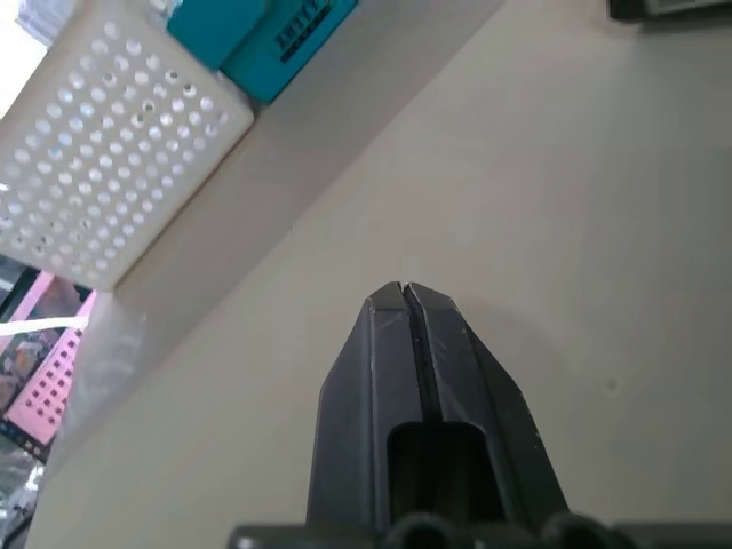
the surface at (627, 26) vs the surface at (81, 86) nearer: the surface at (627, 26)
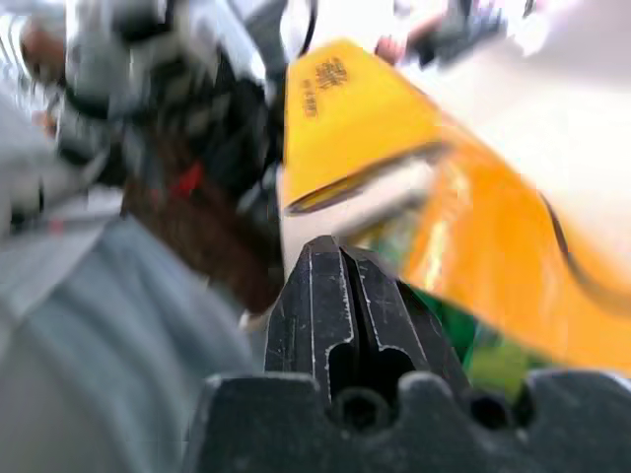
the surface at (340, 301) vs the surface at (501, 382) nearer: the surface at (340, 301)
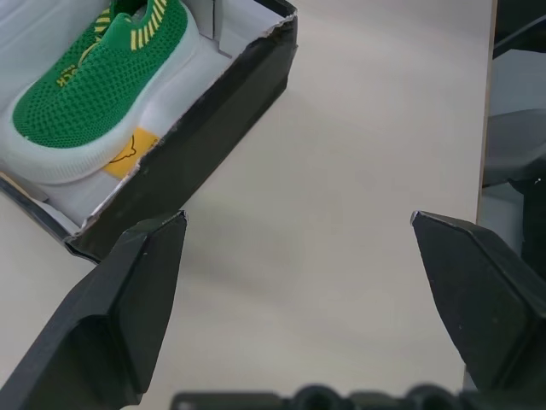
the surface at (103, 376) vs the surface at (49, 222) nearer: the surface at (103, 376)
